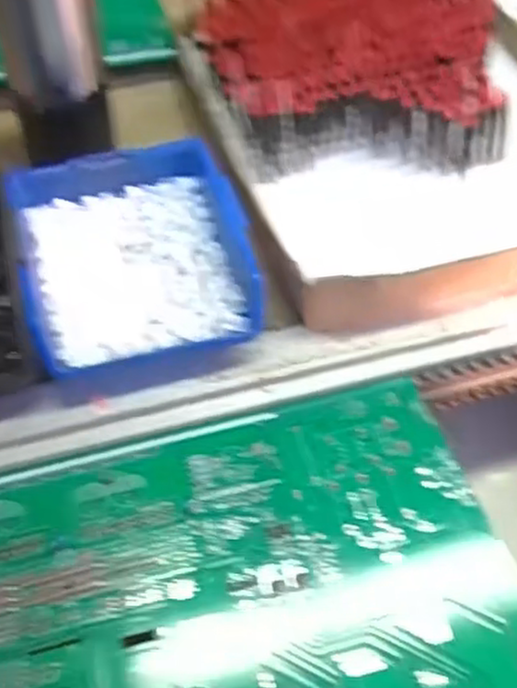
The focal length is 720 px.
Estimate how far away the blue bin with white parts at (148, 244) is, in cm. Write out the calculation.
Opposite edges: (12, 283), (251, 237)
True span ≈ 13.5 cm
Span in pixels = √((251 − 12)² + (283 − 237)²) = 243 px
Distance = focal length × true span / span in pixels = 720 × 13.5 / 243 = 40.0 cm
